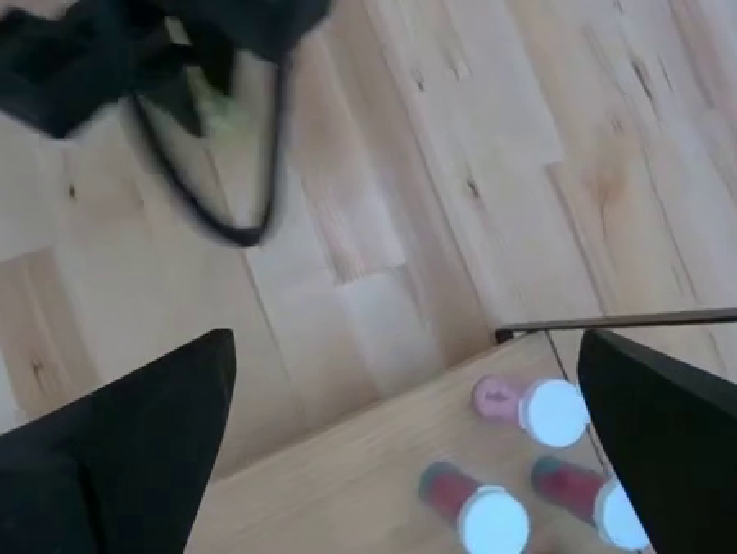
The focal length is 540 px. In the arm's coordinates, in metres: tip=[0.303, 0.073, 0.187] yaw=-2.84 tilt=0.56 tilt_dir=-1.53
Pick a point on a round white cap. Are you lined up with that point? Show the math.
Round white cap: pixel (493, 518)
Going straight down, the gripper lands at: (326, 355)
Gap right in the image ≈ 0.055 m
Gap up in the image ≈ -0.062 m
Image right, in the arm's axes = (cos(yaw), sin(yaw)) = (cos(-2.84), sin(-2.84)) = (-0.955, -0.297)
Image up, in the arm's axes = (-sin(yaw), cos(yaw)) = (0.297, -0.955)
Move = gap right × image right + gap up × image up = 0.055 × (-0.955, -0.297) + (-0.062) × (0.297, -0.955) = (-0.071, 0.043) m
New position = tip + move = (0.303, 0.073) + (-0.071, 0.043) = (0.232, 0.116) m
Length of the move = √((-0.071)² + 0.043²) = 0.083 m
Lined up (within 0.02 m)? 0.083 ≥ 0.02, so no
